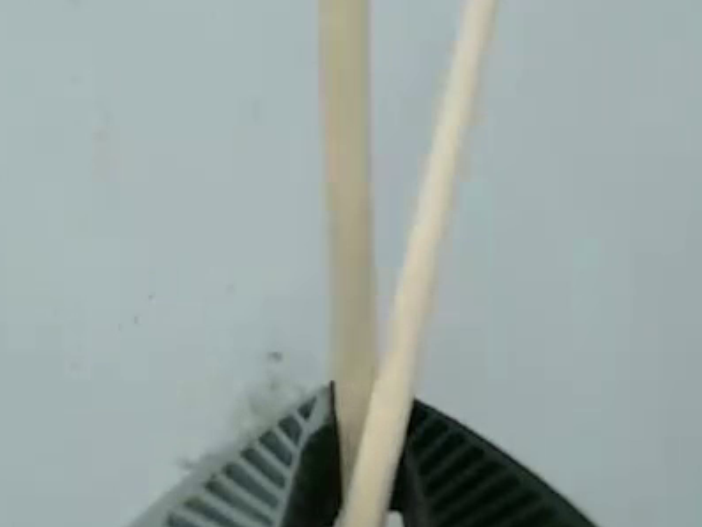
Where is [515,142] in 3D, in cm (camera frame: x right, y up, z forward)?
(5.7, 4.2, 27.1)

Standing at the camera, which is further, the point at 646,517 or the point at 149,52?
the point at 646,517

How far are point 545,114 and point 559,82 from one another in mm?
11

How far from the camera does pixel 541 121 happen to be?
26.8 cm

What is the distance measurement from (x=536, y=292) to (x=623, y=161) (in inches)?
2.30

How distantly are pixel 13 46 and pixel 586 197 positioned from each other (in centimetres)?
19.0

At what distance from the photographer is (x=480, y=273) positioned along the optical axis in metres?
0.293

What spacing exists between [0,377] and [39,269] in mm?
47

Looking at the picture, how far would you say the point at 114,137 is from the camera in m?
0.258

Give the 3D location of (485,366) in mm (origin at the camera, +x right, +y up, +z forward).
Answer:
(53, -41, 312)

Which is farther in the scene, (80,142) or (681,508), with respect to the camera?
(681,508)

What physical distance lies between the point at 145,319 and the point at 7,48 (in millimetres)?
98

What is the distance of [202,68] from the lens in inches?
9.87

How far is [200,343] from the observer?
0.297 m

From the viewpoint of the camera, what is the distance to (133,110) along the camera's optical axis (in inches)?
10.02

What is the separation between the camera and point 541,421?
0.327m

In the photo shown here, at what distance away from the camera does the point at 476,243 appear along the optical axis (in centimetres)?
28.7

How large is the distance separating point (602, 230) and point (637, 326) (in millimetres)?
48

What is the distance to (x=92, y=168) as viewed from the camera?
0.262m

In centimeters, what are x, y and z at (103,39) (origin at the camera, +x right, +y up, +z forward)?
(-7.2, 6.6, 24.5)

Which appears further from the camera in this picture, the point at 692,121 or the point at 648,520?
the point at 648,520
